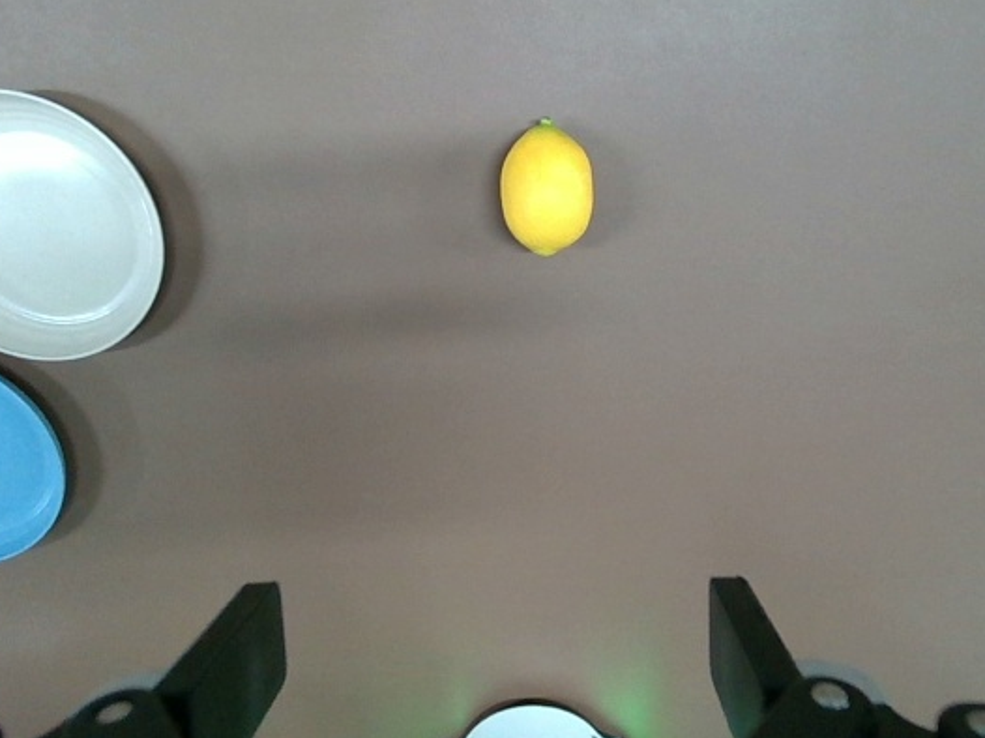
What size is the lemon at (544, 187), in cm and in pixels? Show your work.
Actual size ≈ 7.2 cm
Edges: (509, 152), (585, 228)
Size in pixels = sqrt((585 - 509)^2 + (228 - 152)^2) = 107 px
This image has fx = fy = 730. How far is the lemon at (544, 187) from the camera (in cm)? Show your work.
Distance = focal length * actual size / size in pixels = 730 * 7.2 / 107 = 49.1 cm
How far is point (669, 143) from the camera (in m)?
0.525
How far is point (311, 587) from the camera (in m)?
0.648
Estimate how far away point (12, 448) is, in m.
0.586
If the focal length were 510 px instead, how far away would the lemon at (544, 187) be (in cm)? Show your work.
Distance = focal length * actual size / size in pixels = 510 * 7.2 / 107 = 34.3 cm
